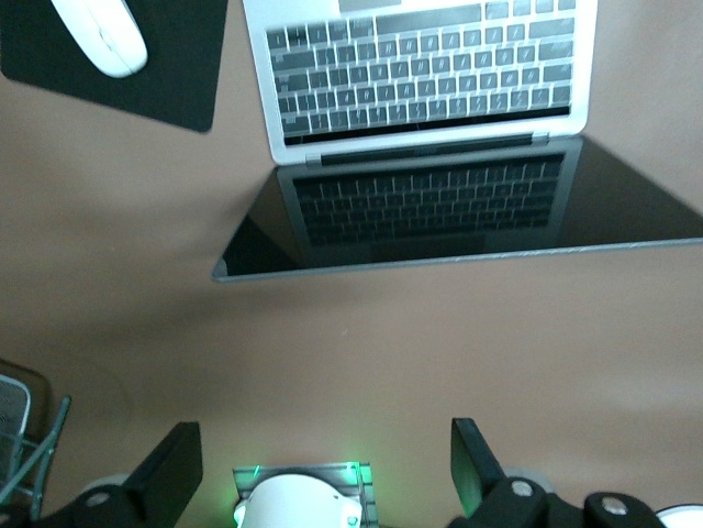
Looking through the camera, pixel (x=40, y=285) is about 502mm away.
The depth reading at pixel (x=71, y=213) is 465mm.
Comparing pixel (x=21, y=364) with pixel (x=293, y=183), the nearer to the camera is pixel (x=293, y=183).
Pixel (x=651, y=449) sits 544mm from the camera.
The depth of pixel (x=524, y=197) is 307mm.
